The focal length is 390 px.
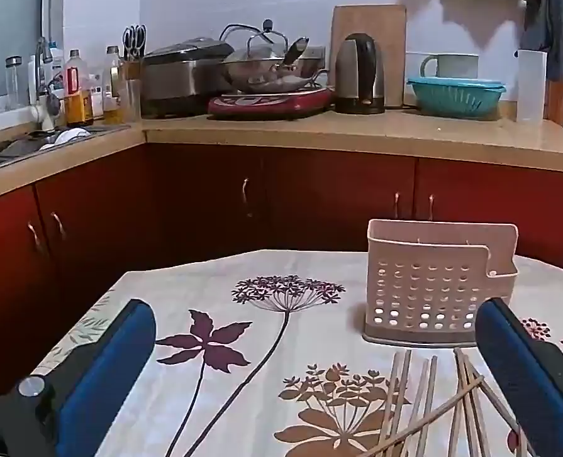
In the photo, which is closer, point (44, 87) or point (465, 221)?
point (465, 221)

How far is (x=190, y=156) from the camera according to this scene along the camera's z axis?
0.982 meters

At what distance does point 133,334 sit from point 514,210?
791mm

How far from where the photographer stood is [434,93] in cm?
95.2

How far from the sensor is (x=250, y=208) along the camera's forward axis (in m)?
0.961

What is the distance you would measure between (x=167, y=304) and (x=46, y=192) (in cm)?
43.4

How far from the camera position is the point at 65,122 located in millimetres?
1179

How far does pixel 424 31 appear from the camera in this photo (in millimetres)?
1101

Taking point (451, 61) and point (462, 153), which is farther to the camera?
point (451, 61)

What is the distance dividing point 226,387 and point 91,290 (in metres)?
0.640

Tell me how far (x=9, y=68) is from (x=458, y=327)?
5.157 feet

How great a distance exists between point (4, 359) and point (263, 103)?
0.892 m

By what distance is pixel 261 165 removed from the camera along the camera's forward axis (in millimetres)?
903

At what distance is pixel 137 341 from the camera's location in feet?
0.341

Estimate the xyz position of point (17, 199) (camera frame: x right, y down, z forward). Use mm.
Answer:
(-559, -47, 680)

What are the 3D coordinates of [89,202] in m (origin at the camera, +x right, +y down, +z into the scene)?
(-0.476, -0.056, 0.872)

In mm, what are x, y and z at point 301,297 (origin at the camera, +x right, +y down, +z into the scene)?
(29, 104, 578)

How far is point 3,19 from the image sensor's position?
3.559 ft

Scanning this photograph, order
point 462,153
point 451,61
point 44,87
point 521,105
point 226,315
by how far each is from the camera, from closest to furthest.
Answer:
point 226,315
point 462,153
point 521,105
point 451,61
point 44,87

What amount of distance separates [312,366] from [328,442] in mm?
116

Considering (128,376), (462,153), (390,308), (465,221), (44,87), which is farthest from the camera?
(44,87)

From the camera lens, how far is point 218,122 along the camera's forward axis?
3.227ft

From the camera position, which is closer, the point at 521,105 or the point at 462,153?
the point at 462,153
